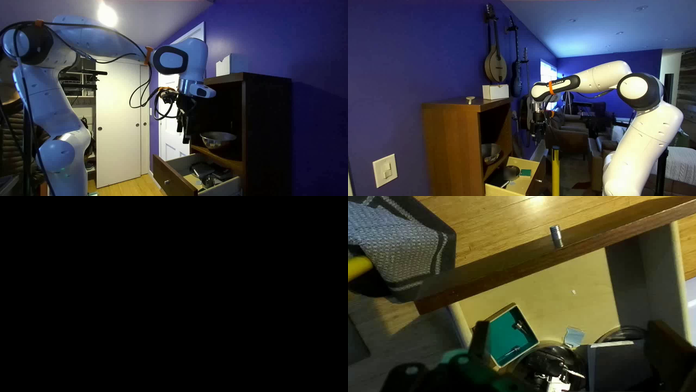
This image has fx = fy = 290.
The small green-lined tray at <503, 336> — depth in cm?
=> 41.1 cm
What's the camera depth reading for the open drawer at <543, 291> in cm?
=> 42.5 cm
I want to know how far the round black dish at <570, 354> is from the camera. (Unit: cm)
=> 45.1 cm
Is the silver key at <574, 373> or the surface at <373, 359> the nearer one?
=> the silver key at <574, 373>
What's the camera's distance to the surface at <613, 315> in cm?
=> 46.3 cm
